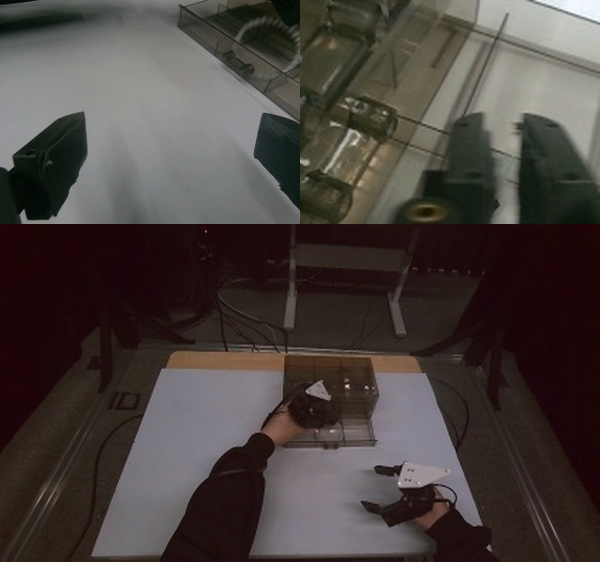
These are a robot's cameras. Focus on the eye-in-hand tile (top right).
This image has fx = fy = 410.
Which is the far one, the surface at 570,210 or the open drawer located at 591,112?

open drawer located at 591,112

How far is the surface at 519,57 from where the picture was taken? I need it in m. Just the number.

0.201

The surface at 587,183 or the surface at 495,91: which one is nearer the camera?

surface at 587,183

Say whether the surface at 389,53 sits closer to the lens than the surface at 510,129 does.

Yep.

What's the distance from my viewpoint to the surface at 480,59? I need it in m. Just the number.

0.199

